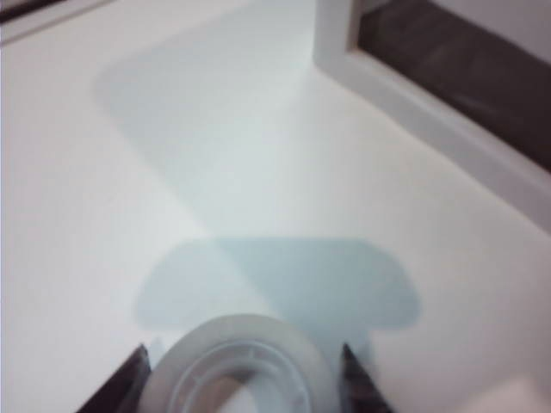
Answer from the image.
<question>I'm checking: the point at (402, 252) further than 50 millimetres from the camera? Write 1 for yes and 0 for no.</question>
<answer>1</answer>
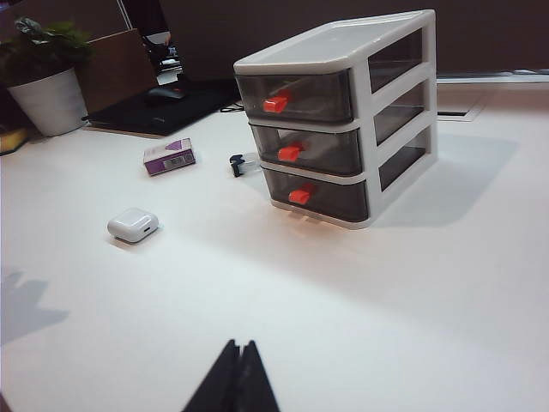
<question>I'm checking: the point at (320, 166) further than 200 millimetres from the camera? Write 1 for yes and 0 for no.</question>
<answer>1</answer>
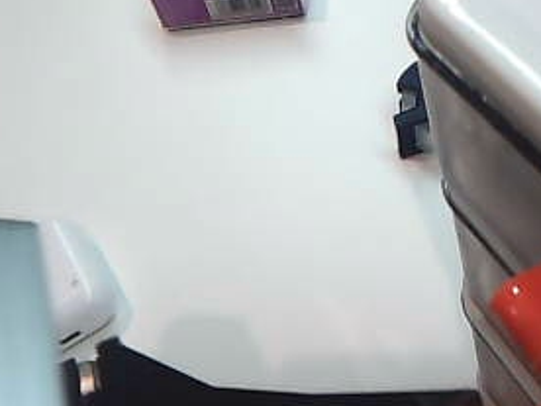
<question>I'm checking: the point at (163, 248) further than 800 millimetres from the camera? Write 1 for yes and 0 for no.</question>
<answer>0</answer>
